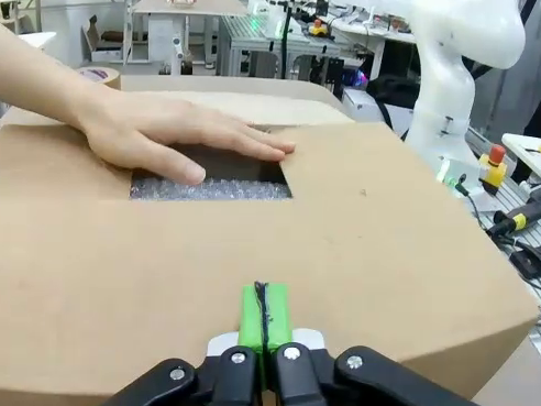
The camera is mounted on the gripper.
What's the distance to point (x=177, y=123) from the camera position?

Around 269 mm.

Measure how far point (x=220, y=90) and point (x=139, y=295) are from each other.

Around 599 mm.

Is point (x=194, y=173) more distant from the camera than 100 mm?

Yes.

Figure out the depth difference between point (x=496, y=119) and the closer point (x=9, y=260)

Around 3002 mm.

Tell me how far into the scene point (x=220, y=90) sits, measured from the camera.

Around 712 mm.

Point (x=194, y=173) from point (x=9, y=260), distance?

Around 130 mm.

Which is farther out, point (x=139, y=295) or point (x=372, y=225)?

Point (x=372, y=225).

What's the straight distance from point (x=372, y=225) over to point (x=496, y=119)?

Around 3632 mm.

